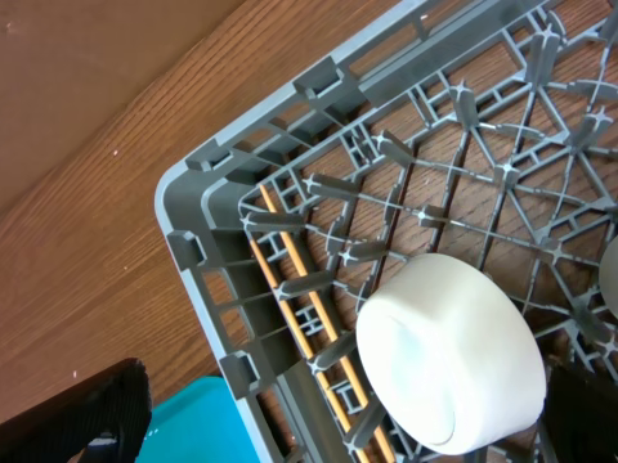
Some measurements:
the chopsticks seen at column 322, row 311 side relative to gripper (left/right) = Left.
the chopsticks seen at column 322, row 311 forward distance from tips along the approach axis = 20.2 cm.
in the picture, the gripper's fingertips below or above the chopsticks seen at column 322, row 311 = Below.
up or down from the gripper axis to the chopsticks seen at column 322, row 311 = Down.
